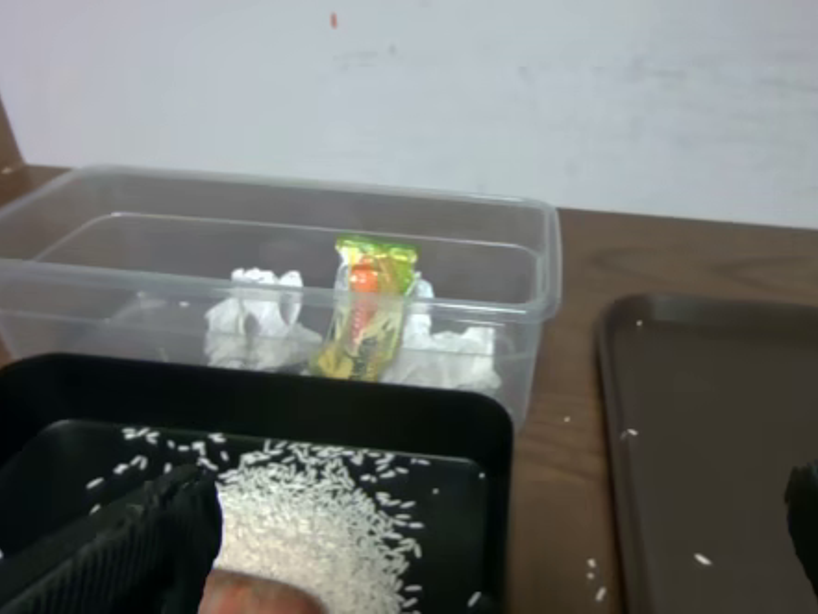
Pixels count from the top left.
Q: To center the gripper on the black tray located at 4,457, go left or right?
A: Left.
Q: Would a 600 mm advance of the TCP along its approach vector fall short of the brown serving tray located at 752,389? Write 1 for yes and 0 for no.
A: 0
Q: Tell me which way, left or right, the TCP should go for the brown serving tray located at 752,389.
A: Right.
